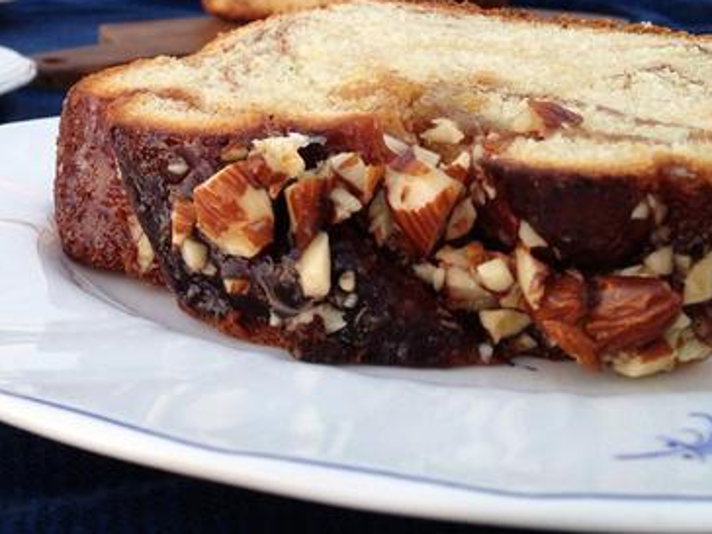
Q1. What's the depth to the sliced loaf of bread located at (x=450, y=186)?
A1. 30.8 cm

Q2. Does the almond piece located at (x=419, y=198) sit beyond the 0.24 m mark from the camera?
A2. yep

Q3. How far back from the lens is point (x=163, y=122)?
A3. 32.9 cm

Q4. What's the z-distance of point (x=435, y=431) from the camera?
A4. 27.5 cm

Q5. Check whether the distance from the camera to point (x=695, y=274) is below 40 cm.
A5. yep

